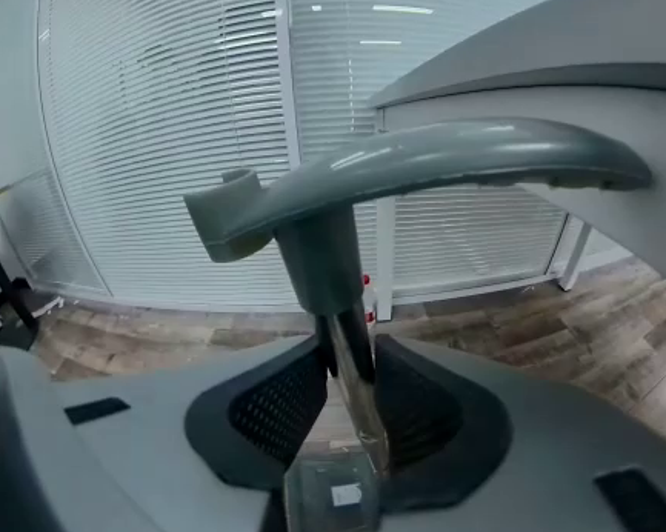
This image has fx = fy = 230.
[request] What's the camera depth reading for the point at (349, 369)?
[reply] About 10.0 centimeters.
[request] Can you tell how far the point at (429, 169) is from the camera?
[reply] About 4.8 centimeters.
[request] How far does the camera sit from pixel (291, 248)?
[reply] About 7.2 centimeters.
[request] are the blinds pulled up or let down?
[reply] the blinds are let down.
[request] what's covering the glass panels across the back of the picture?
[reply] they're covered by white horizontal slatted blinds.
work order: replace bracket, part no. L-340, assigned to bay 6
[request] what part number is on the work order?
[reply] L-340
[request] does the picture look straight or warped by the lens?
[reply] warped, like a wide fisheye lens
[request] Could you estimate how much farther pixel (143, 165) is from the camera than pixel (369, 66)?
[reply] About 15.4 centimeters.
